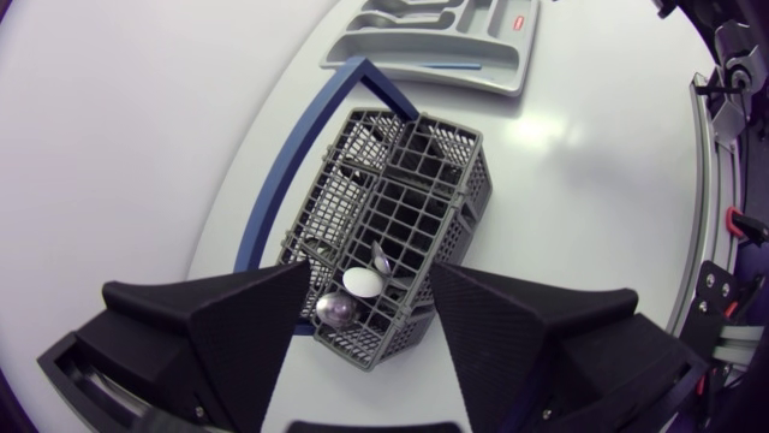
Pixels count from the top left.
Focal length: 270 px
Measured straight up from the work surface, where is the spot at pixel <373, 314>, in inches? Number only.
4.6

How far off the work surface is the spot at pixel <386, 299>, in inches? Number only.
4.6

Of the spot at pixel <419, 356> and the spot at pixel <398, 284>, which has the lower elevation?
spot at pixel <419, 356>

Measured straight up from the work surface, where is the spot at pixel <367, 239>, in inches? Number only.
4.6

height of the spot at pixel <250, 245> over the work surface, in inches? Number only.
8.4

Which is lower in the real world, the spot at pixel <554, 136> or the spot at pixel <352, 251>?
spot at pixel <554, 136>

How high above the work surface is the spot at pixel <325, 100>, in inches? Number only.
8.4

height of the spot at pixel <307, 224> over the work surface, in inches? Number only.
4.5

